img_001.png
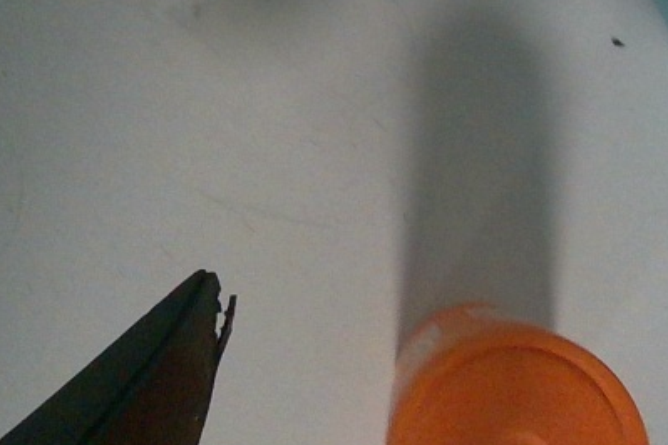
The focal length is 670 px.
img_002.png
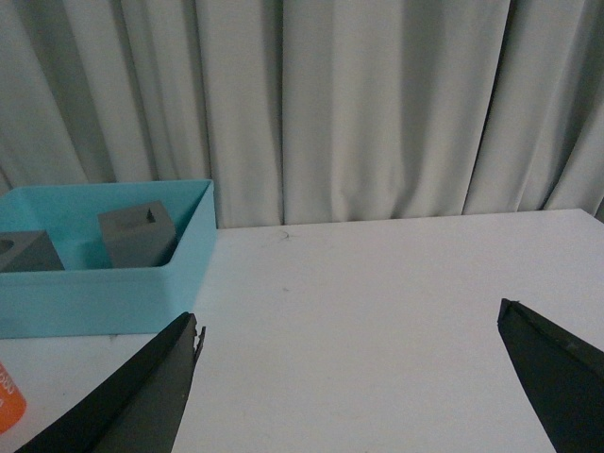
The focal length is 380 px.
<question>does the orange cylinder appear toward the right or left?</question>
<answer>left</answer>
